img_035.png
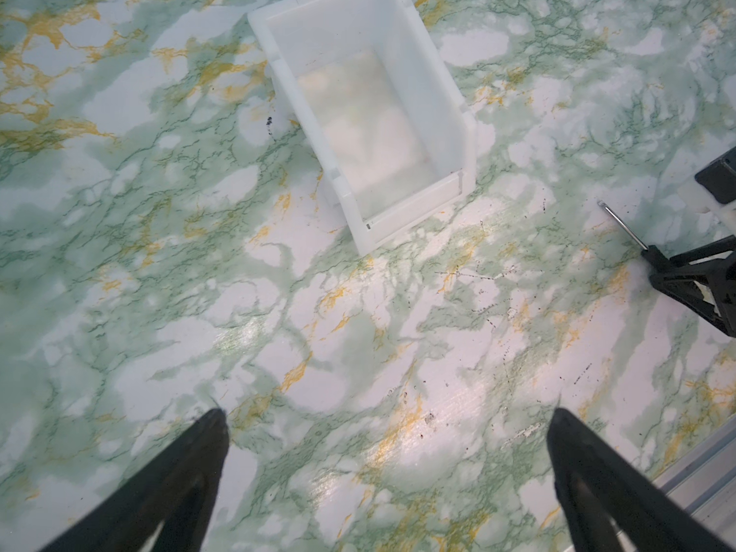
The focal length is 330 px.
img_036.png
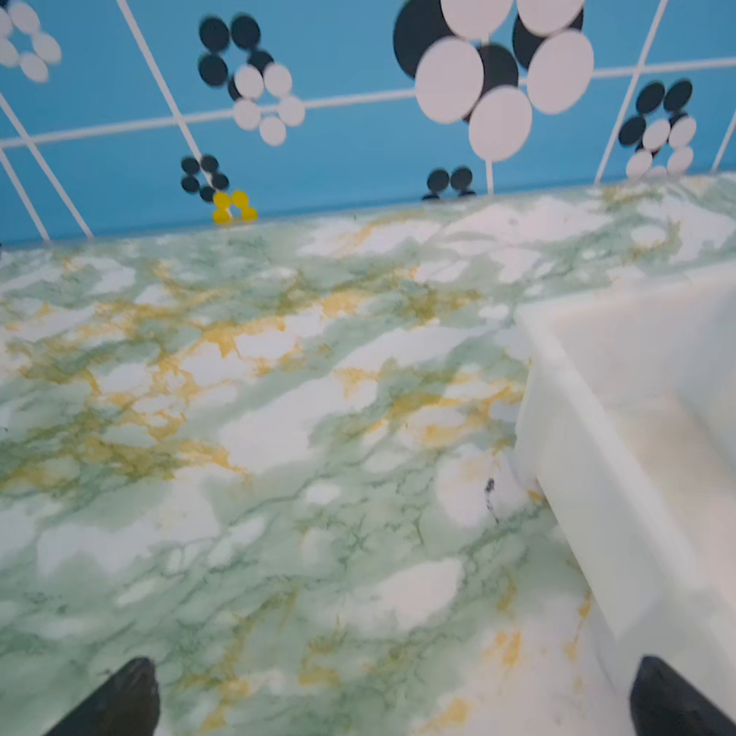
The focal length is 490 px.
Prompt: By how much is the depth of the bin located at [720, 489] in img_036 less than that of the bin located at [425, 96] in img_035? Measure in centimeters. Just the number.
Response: 4.1

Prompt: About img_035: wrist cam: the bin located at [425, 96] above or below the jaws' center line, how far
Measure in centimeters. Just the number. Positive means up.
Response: 6.1

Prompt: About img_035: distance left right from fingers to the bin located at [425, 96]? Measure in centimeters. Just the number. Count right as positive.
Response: 3.9

